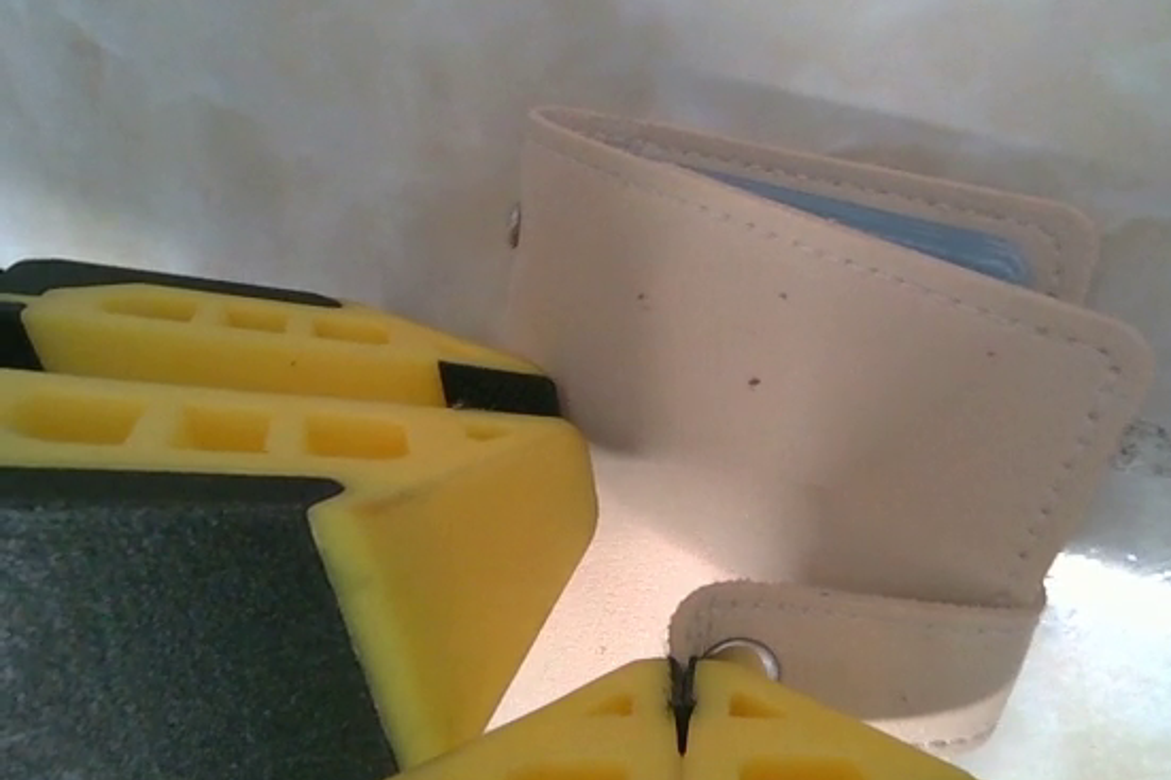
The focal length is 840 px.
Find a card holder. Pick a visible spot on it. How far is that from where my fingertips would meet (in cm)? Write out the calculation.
Where the fingertips would meet: pixel (686, 707), depth ≈ 9.3 cm
Card holder: pixel (846, 392), depth ≈ 9.0 cm
Ahead = object depth − fingertip depth = 9.0 − 9.3 = -0.3 cm
Right of the fingertips ≈ 1.7 cm
Down from the fingertips ≈ -3.5 cm
Distance = √(ahead² + right² + down²) = √((-0.3)² + 1.7² + (-3.5)²) = 3.9 cm
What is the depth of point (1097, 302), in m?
0.10
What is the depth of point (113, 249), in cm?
17.3
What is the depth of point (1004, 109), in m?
0.10
